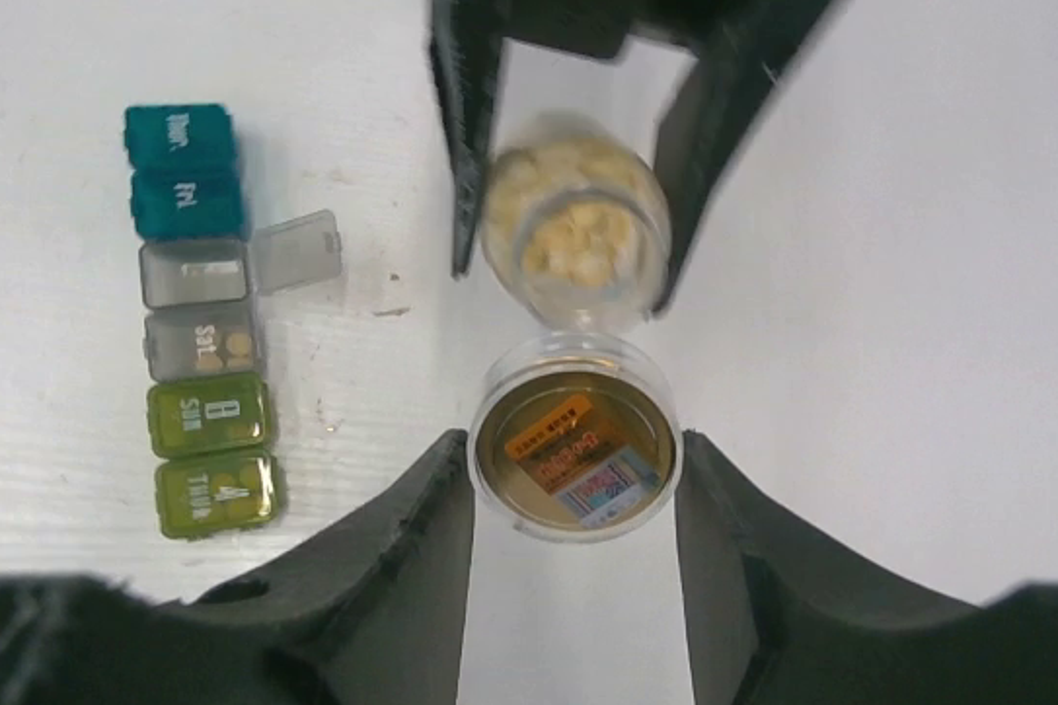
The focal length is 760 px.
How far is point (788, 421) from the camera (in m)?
0.380
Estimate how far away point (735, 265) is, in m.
0.392
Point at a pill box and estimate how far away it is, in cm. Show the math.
Location: (221, 413)
Opposite edges: (203, 379), (214, 450)
Apparent size = √((214 − 203)² + (450 − 379)²) = 72 px
Actual size ≈ 2.7 cm
Depth = focal length × actual size ÷ apparent size = 760 × 2.7 ÷ 72 = 28.5 cm
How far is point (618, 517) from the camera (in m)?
0.148
